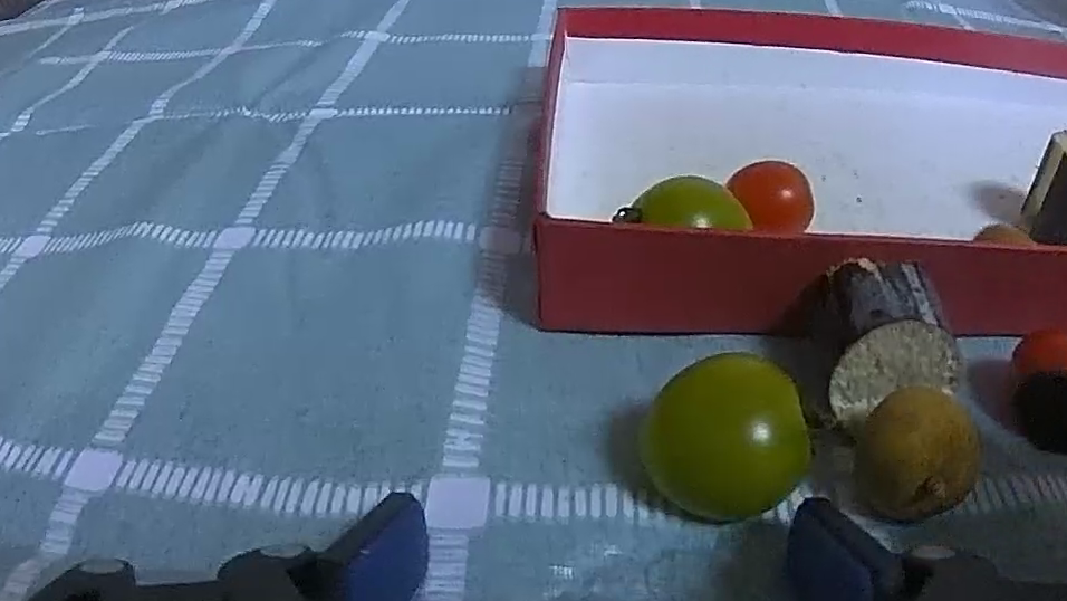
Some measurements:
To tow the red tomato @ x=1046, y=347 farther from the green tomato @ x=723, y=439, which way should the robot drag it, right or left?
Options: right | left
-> right
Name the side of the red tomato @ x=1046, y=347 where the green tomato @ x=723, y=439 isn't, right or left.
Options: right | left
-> right
